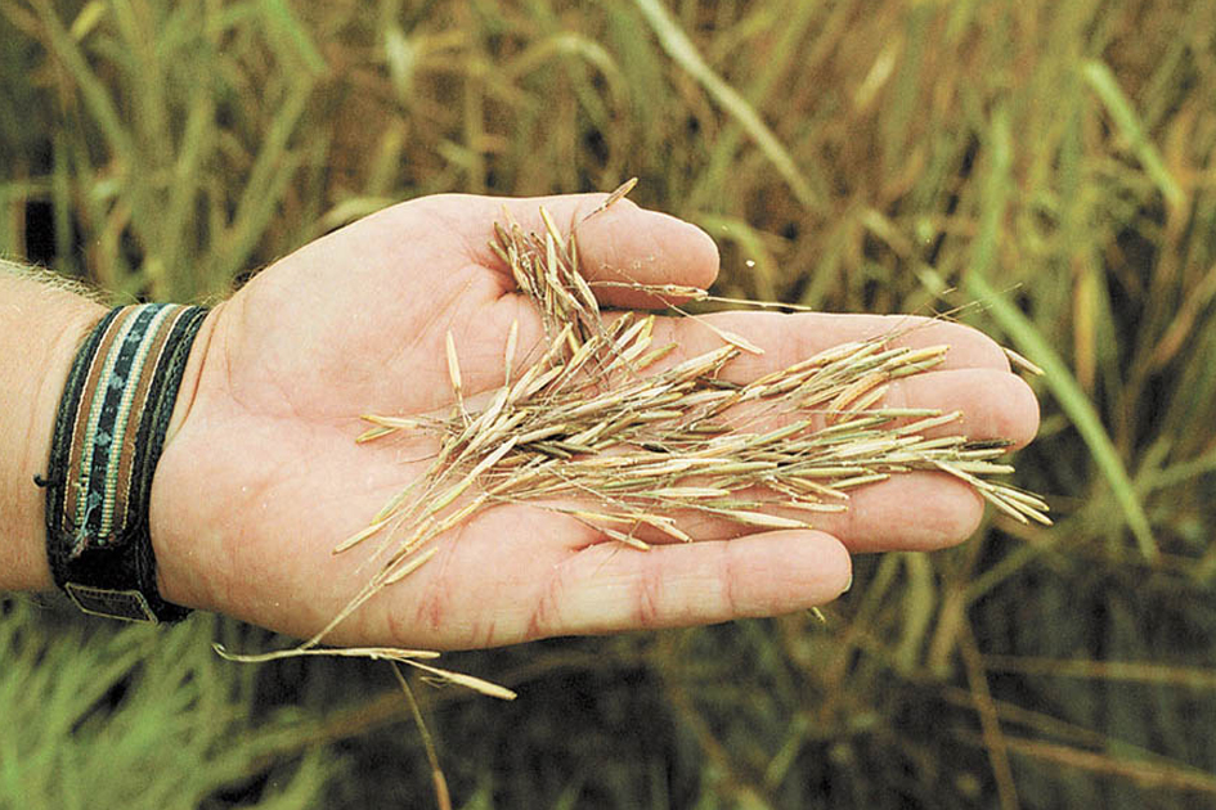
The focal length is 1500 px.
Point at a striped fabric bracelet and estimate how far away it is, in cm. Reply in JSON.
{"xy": [116, 460], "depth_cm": 32.7}
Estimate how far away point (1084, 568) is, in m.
0.419
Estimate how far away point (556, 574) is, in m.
0.319
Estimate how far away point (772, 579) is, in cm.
31.0
